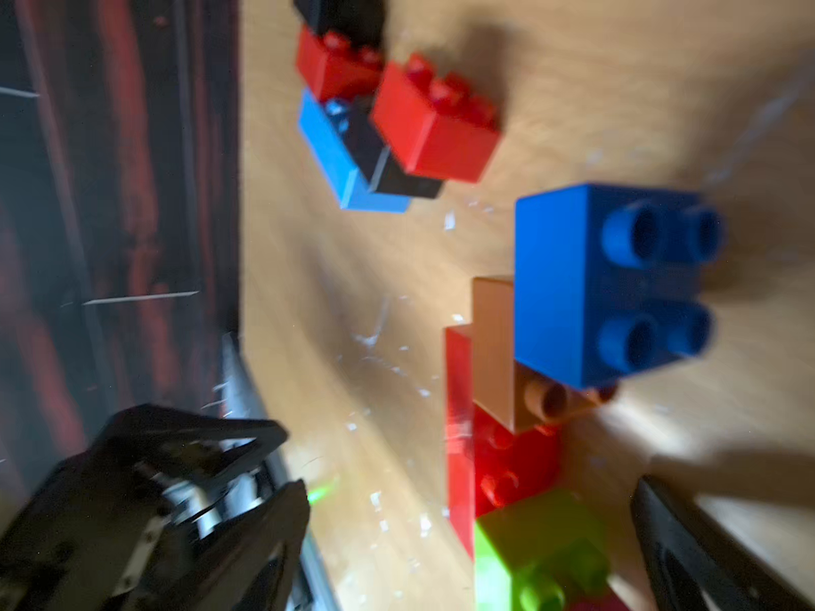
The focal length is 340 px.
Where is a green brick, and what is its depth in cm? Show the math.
Position in the image: (542, 563)
Edges: (476, 550), (604, 549)
Size in pixels = sqrt((604 - 476)**2 + (550 - 549)**2) = 128 px
Physical size ~ 3.5 cm
Distance from the camera = focal length * physical size / size in pixels = 340 * 3.5 / 128 = 9.3 cm
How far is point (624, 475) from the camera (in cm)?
9.9
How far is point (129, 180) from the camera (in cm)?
41.2
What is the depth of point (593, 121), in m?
0.094
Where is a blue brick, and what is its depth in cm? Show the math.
Position in the image: (318, 123)
Edges: (303, 95), (381, 211)
Size in pixels = sqrt((381 - 303)**2 + (211 - 95)**2) = 140 px
Physical size ~ 6.2 cm
Distance from the camera = focal length * physical size / size in pixels = 340 * 6.2 / 140 = 15.1 cm
